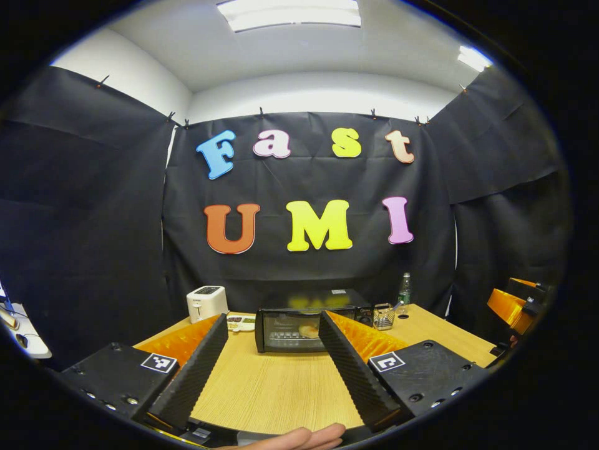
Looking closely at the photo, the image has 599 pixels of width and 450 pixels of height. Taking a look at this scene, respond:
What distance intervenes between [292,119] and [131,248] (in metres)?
1.256

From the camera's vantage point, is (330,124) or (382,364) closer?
(382,364)

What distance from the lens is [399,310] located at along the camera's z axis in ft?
2.314

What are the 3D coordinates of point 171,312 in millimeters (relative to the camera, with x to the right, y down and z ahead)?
(-693, 554, 833)

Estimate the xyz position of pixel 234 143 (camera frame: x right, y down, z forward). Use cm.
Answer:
(-38.4, -57.6, 109.1)

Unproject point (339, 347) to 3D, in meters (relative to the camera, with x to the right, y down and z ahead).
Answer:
(0.028, 0.086, 0.102)

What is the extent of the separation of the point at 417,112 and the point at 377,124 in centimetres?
55.3

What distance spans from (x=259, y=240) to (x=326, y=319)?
34.46 inches

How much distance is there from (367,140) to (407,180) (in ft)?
1.215

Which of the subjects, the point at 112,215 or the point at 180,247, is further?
the point at 180,247

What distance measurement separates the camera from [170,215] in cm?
92.5

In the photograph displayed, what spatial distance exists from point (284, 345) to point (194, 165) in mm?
1160

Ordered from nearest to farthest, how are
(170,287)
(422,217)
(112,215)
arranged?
(112,215) → (170,287) → (422,217)

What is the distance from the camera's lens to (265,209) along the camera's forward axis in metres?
1.021

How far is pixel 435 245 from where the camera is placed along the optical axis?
948 millimetres

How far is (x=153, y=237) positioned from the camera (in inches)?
32.34

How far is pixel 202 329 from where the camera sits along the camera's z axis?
10.7cm

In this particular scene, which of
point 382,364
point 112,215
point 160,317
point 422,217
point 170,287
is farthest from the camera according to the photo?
point 422,217

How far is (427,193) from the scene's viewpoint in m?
1.040

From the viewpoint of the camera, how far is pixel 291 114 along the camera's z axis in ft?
3.705

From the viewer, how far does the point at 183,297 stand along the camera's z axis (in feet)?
2.946

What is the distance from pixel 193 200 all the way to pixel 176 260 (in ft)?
1.294

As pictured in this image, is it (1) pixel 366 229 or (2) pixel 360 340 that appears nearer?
(2) pixel 360 340
